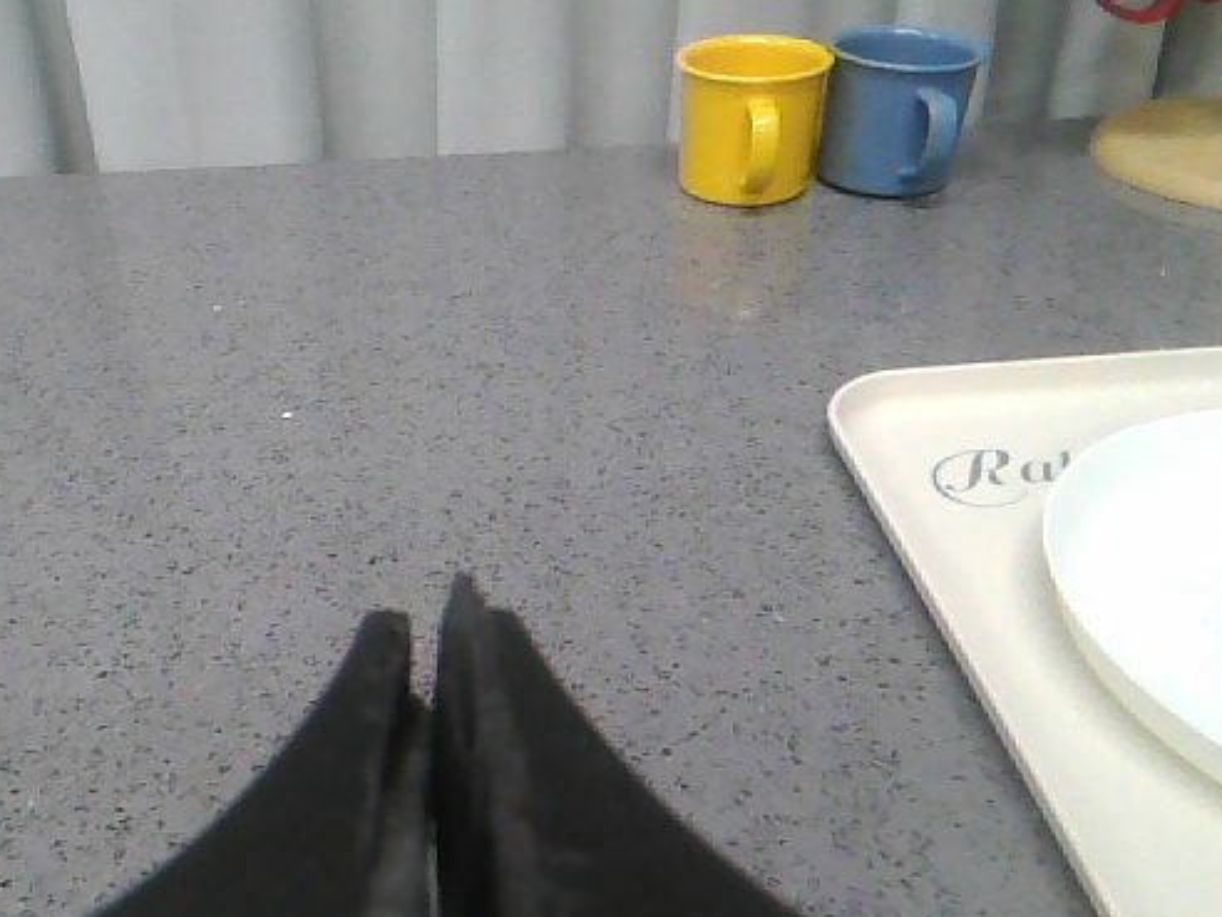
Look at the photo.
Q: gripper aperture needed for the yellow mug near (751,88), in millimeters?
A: 66 millimeters
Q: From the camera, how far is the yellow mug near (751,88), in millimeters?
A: 584 millimeters
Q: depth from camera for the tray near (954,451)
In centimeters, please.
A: 42.4 centimeters
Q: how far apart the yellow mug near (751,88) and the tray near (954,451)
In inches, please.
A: 9.2 inches
